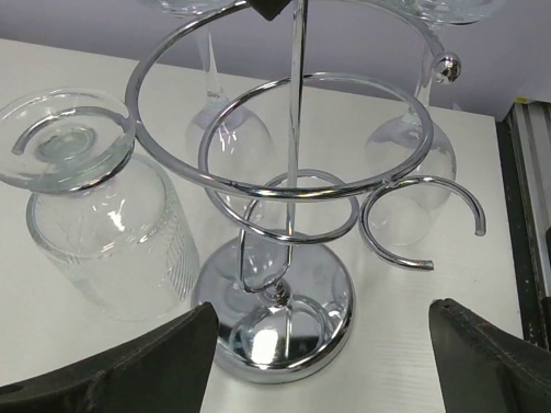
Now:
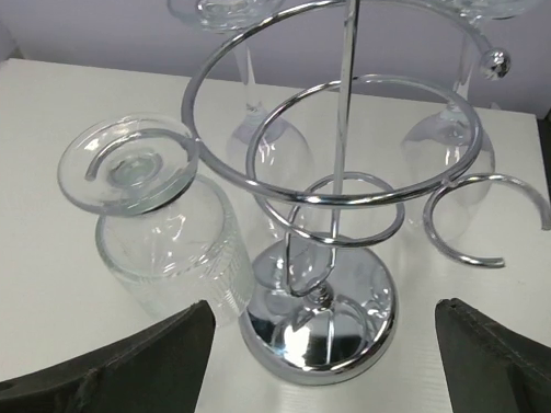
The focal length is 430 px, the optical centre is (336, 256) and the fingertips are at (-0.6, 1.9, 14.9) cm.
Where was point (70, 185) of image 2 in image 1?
out of view
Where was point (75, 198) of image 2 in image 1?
out of view
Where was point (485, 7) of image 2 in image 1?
[446, 11]
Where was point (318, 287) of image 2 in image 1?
[273, 284]
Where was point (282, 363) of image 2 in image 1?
[235, 360]
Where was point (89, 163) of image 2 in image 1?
[17, 137]
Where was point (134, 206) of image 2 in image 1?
[65, 180]
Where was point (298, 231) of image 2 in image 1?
[253, 228]
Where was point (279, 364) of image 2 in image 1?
[233, 362]
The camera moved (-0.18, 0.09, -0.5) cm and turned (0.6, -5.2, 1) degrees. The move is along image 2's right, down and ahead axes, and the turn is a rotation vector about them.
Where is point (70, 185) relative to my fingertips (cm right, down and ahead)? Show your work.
Match in image 1: out of view, so can't triangulate
Depth by eye: about 16.8 cm
Right of the camera = (x - centre x) * depth / focal length = (70 - 336) * 16.8 / 430 = -10.4 cm
Down from the camera = (y - centre y) * depth / focal length = (185 - 256) * 16.8 / 430 = -2.8 cm
From the fingertips = (right, down, depth) - fingertips = (-10.4, -2.8, 16.8) - (-0.6, 1.9, 14.9) = (-9.8, -4.7, 1.9) cm
Between the fingers? no
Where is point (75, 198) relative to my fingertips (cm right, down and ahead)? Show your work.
Match in image 1: out of view, so can't triangulate
Depth by eye: about 16.5 cm
Right of the camera: about -10.2 cm
Down from the camera: about -2.2 cm
From the fingertips = (right, down, depth) - fingertips = (-10.2, -2.2, 16.5) - (-0.6, 1.9, 14.9) = (-9.6, -4.1, 1.6) cm
Between the fingers? no
